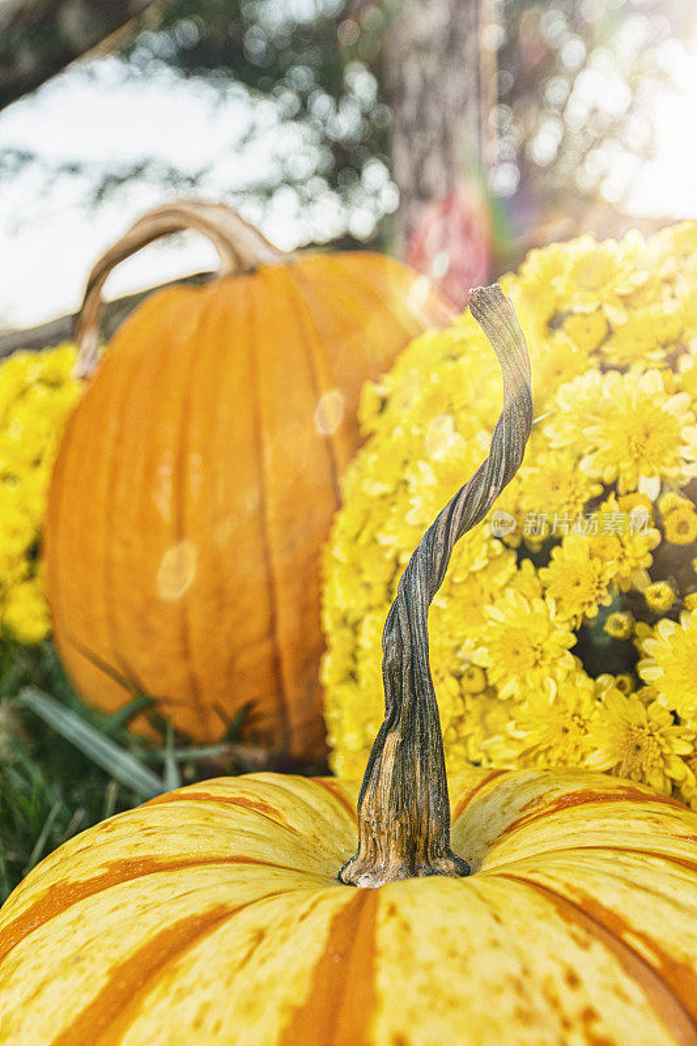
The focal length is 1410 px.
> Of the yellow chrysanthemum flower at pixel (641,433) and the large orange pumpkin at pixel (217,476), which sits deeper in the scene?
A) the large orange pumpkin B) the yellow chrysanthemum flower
A
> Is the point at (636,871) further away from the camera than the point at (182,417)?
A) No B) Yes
A
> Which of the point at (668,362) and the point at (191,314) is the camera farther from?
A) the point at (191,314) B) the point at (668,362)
A
